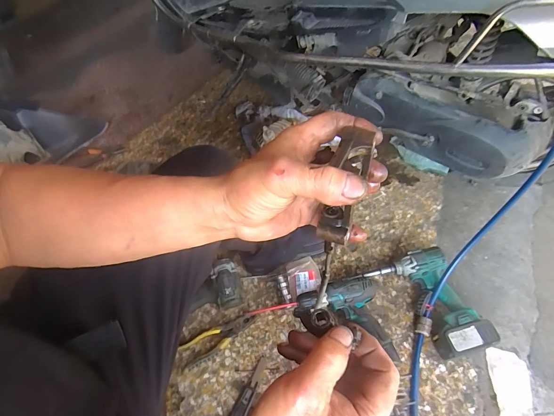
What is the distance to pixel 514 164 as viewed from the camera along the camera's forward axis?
68.7cm

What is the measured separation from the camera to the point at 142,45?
1.435 metres

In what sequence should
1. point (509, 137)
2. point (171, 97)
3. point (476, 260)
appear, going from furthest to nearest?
1. point (171, 97)
2. point (476, 260)
3. point (509, 137)

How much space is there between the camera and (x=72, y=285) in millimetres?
367

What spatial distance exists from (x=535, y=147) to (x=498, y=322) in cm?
39.7

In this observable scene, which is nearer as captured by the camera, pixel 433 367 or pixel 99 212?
pixel 99 212

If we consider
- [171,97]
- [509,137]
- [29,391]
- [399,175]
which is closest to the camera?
[29,391]

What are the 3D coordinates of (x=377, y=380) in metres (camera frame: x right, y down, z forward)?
(0.069, 0.119, 0.221)

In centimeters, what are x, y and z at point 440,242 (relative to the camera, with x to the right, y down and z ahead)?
(43.0, 9.1, 84.2)

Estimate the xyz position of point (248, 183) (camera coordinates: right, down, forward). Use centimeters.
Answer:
(-1.9, -1.7, 22.0)

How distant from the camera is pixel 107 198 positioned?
0.253m

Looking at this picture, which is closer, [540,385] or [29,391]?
[29,391]

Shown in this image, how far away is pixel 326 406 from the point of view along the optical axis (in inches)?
8.01

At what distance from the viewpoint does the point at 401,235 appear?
0.862m

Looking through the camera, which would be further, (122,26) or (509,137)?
(122,26)

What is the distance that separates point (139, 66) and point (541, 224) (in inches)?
60.61

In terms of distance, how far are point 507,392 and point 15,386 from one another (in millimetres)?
819

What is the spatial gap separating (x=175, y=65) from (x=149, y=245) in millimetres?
1278

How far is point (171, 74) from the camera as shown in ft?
4.328

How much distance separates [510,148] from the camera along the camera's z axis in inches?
26.20

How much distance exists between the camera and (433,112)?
0.708 meters

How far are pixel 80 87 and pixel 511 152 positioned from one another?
1.454m

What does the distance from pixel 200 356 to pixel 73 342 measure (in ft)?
1.396
